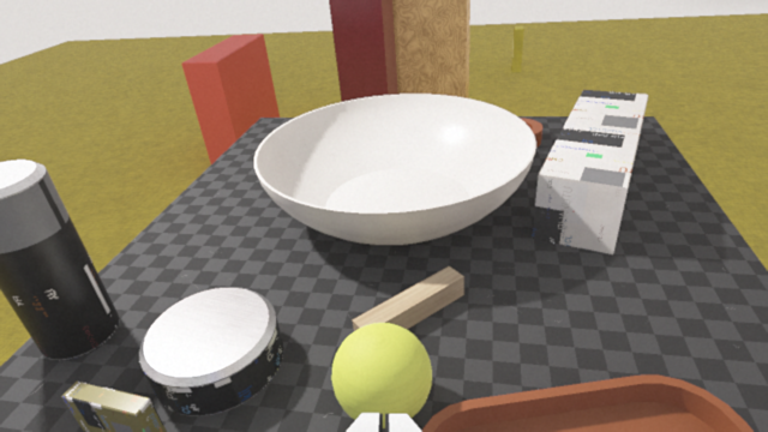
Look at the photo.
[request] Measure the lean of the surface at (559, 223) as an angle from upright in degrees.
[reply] 0°
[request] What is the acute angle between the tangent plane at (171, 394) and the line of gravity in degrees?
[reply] 0°
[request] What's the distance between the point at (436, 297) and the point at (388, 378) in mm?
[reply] 109 millimeters
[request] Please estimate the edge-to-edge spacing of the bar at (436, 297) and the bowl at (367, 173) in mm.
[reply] 26 millimeters
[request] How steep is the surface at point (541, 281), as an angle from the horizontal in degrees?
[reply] 0°
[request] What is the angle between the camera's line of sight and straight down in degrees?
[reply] 58°
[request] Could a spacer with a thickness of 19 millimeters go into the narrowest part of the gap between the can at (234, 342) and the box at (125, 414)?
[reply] no
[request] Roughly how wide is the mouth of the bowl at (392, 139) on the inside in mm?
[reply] 248 millimeters
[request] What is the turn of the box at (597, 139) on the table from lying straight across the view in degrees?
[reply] 62°
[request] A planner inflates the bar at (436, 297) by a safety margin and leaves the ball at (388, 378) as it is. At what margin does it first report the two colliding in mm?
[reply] 17 millimeters
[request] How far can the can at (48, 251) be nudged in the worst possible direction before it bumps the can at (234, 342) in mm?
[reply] 51 millimeters
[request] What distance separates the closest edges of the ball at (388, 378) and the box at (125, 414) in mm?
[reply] 101 millimeters
